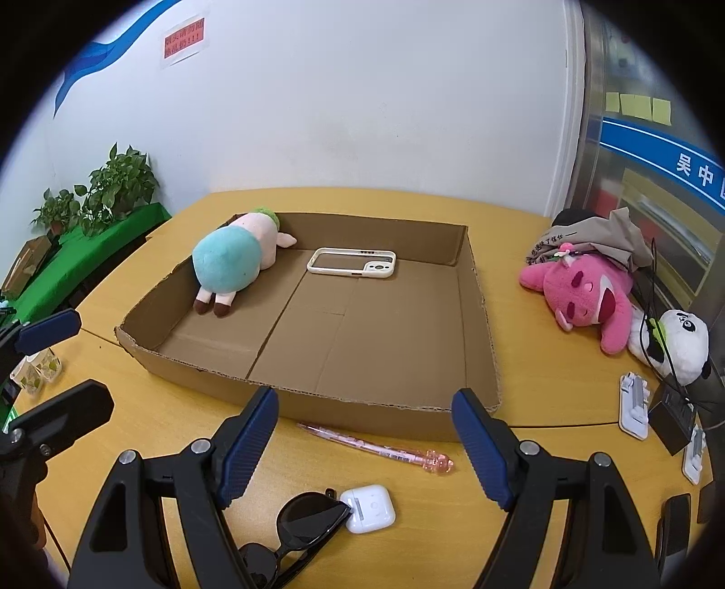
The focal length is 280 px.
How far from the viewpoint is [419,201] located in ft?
2.575

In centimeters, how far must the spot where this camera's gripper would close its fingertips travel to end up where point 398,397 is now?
17.6

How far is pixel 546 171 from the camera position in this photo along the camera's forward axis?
70.5cm

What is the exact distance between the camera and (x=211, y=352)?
330 mm

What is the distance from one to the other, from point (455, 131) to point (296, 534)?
0.975 meters

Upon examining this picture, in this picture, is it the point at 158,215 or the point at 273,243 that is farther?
the point at 158,215

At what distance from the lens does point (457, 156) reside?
75.4 cm

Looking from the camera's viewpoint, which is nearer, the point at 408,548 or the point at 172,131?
the point at 408,548

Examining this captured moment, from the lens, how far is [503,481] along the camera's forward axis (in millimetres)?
64

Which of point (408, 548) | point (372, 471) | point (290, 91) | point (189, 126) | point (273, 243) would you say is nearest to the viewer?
point (408, 548)

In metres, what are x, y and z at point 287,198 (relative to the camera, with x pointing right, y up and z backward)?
(-0.246, 0.368, -0.809)

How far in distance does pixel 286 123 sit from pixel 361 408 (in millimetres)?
933

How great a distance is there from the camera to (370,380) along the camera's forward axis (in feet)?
1.014

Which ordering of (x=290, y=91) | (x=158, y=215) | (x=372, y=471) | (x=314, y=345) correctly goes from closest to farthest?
(x=372, y=471)
(x=314, y=345)
(x=290, y=91)
(x=158, y=215)

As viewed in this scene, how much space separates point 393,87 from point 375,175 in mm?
314

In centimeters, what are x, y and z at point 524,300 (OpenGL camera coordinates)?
(27.8, 2.3, -43.1)

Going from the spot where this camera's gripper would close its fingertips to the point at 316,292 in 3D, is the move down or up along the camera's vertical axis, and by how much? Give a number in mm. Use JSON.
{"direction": "up", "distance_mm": 69}

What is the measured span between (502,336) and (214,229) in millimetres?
715

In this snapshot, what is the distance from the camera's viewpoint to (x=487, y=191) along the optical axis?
2.658 ft

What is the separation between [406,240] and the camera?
47.5cm

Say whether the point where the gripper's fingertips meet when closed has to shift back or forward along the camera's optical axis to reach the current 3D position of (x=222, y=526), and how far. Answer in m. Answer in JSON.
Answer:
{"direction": "back", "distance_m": 0.084}

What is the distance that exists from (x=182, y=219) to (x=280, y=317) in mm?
682

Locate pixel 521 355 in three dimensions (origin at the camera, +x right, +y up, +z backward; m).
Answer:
(0.217, -0.058, -0.340)

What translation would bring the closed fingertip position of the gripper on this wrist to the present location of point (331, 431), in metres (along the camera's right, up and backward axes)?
(-0.034, -0.080, -0.128)

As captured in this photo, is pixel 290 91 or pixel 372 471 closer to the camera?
pixel 372 471

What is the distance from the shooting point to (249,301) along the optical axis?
1.329ft

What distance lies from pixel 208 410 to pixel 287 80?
94.9cm
